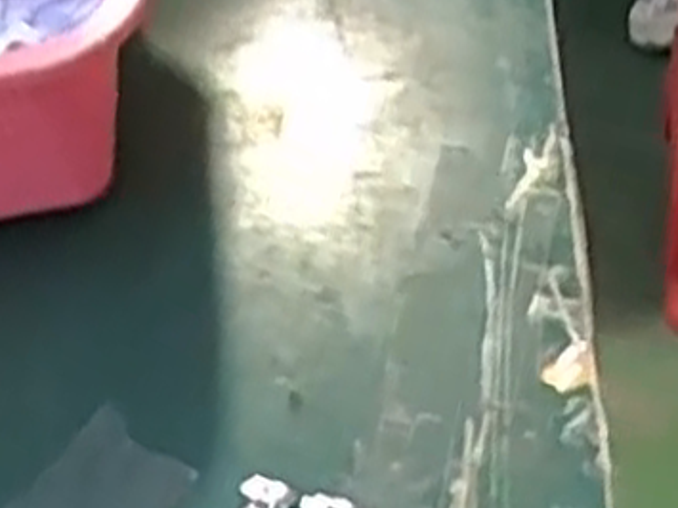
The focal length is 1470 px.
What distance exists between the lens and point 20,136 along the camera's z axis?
45.9 cm

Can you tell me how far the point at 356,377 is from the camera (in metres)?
0.42

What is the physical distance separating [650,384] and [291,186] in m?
0.90

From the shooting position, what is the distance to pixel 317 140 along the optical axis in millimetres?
506

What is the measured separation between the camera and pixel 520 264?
1.485 feet

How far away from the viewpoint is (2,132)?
1.496 ft

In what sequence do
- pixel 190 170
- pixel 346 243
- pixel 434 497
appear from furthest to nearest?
pixel 190 170, pixel 346 243, pixel 434 497

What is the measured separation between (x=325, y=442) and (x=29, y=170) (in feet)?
0.46

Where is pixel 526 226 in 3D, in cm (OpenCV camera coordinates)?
(5.9, -0.9, 46.4)

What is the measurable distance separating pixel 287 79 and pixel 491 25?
0.08 metres

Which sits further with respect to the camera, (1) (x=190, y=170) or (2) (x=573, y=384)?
(1) (x=190, y=170)

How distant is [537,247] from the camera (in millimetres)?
457

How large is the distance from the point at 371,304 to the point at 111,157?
10.5 centimetres

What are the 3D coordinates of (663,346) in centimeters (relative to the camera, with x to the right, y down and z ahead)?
(31.8, 9.1, 142.8)

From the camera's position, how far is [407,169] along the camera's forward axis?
0.49 metres

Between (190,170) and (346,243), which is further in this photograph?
(190,170)

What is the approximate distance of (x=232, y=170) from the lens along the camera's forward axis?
51.3 centimetres

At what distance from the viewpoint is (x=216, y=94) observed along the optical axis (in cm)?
54.4

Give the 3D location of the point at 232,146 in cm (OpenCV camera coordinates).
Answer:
(-3.8, -3.8, 52.2)

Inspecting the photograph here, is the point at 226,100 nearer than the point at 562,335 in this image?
No

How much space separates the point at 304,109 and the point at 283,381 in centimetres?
12.9

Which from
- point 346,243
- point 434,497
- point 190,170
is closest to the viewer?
point 434,497

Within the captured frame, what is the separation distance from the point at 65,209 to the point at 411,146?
11.7 centimetres
